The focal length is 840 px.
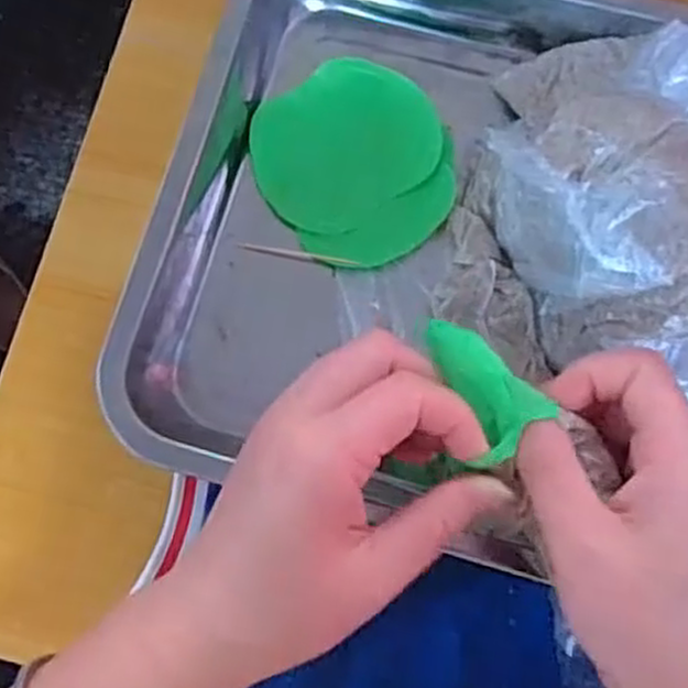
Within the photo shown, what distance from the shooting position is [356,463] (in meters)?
0.260

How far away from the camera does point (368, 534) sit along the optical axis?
0.277m

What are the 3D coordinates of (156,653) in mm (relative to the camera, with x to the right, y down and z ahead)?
(-58, 94, 268)

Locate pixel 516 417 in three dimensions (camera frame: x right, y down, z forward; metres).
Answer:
(0.056, 0.023, 0.281)

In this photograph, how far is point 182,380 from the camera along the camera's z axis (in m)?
0.376

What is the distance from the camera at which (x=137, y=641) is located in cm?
27.3

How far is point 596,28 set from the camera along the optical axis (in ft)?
1.352

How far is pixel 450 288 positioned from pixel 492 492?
12.0 centimetres

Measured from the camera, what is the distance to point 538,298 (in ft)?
1.235

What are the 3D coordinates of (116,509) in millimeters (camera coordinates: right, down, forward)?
(-99, 70, 368)

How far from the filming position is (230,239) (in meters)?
0.392

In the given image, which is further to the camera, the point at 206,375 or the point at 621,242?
the point at 206,375

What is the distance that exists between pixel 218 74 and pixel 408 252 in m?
0.122

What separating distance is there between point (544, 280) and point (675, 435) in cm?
11.6

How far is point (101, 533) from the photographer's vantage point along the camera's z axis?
366 mm

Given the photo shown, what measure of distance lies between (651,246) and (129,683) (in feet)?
0.807

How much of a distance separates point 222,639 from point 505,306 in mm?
188

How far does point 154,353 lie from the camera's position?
0.362 metres

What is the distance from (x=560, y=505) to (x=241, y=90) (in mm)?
242
